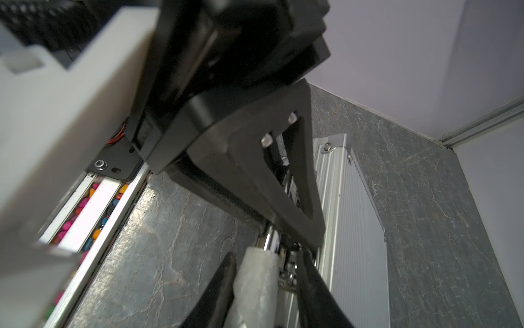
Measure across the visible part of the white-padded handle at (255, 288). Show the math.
Physical span ≈ 1.9 cm
Endpoints: (232, 286), (278, 291)
Apparent span = √((278 − 232)² + (291 − 286)²) = 46 px
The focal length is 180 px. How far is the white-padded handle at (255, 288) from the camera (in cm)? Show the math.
Distance = focal length × physical span ÷ apparent span = 180 × 1.9 ÷ 46 = 7.4 cm
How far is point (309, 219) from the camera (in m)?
0.091
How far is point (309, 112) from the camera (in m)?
0.097
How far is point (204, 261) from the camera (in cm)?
23.1
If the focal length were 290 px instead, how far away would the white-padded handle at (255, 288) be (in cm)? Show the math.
Distance = focal length × physical span ÷ apparent span = 290 × 1.9 ÷ 46 = 12.0 cm
